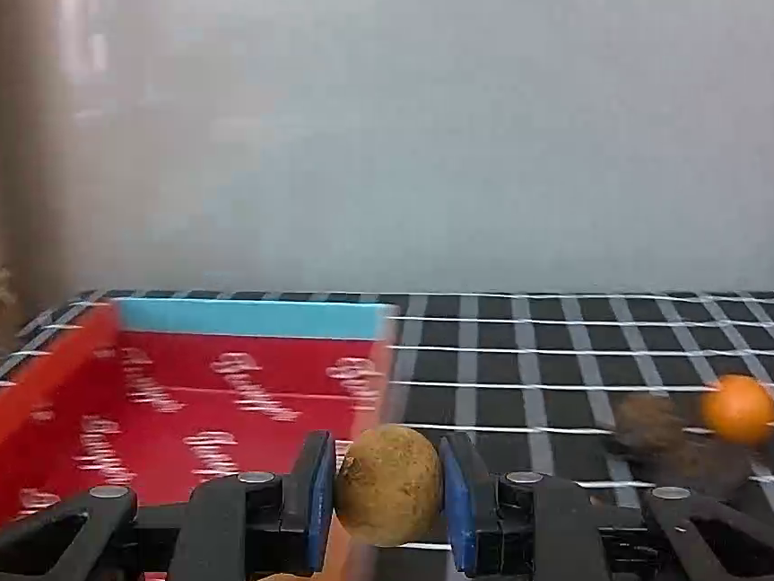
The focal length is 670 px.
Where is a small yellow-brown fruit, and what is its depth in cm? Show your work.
Pixel: (387, 484)
Endpoints: (388, 426), (388, 546)
Size in pixels = 546 - 426 = 120 px
Real size: about 2.5 cm
Distance from the camera = focal length * real size / size in pixels = 670 * 2.5 / 120 = 14.0 cm
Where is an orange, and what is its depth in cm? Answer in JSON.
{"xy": [740, 411], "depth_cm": 31.1}
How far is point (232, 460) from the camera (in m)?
0.328
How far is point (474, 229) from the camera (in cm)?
56.0
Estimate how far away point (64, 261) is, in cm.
60.9
